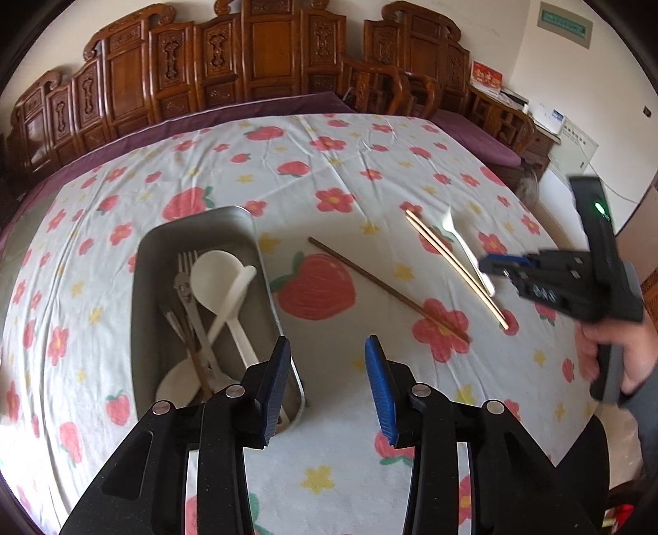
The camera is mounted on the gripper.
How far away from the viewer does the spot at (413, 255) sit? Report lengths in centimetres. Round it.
29 cm.
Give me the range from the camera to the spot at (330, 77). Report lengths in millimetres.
921 mm.
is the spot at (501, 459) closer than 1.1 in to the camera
No.
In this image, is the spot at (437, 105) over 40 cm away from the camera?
Yes.
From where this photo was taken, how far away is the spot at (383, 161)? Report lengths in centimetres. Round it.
41 cm.
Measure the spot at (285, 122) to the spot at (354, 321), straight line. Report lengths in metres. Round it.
0.48 m.
